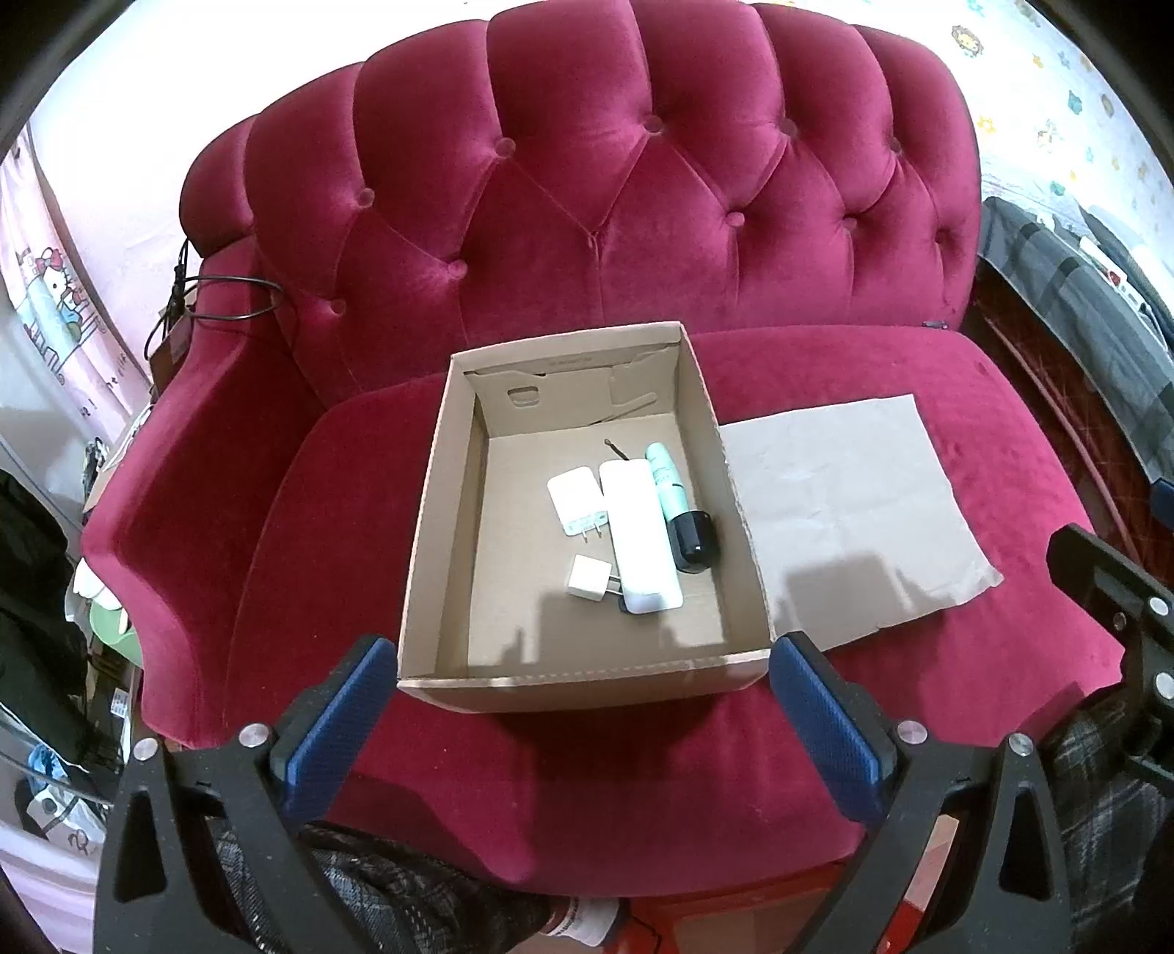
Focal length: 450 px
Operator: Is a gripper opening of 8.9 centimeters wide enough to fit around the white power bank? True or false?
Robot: True.
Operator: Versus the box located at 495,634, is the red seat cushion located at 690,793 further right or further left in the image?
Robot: Right.
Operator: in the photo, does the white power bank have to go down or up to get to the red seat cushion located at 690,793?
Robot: Down.
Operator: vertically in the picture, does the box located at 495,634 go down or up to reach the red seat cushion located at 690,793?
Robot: Down.
